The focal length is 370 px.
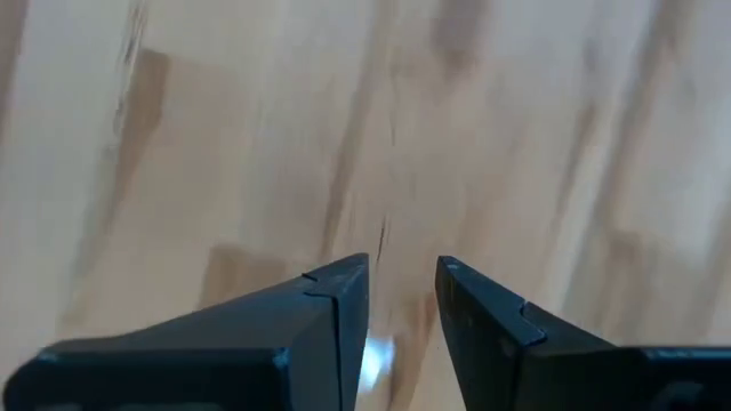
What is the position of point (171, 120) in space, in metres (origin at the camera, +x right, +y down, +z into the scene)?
(-0.073, -0.031, 0.134)

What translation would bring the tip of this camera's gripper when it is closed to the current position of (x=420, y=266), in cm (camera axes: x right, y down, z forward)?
(0.7, 0.4, 2.5)

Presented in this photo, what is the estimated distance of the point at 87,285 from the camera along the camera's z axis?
0.446 feet

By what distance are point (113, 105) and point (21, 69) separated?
0.036 m

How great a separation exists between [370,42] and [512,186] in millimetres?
73

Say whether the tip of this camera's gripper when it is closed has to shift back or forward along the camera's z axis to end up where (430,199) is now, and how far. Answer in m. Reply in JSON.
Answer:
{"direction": "forward", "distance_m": 0.024}

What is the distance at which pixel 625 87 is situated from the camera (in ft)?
0.431

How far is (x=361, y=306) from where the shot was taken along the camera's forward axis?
87mm

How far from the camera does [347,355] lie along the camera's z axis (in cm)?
7.0

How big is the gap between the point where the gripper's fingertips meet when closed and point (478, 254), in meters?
0.037

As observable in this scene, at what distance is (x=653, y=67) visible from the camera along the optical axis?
0.131 metres

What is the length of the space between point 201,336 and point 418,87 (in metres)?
0.111

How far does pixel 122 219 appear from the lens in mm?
135

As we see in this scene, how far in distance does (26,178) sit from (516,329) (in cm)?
17.2

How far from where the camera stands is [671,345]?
133 millimetres

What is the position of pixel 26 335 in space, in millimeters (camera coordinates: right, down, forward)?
(-129, 49, 137)

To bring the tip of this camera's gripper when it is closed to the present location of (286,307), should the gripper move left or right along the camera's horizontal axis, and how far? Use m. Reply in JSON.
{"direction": "left", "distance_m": 0.025}

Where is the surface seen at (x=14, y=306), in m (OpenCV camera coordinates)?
(-0.134, 0.038, 0.137)

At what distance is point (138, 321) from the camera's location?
0.447ft

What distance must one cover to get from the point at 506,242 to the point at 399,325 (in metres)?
0.049

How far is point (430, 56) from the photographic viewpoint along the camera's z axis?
132 millimetres

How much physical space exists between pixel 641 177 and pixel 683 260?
1.34 inches
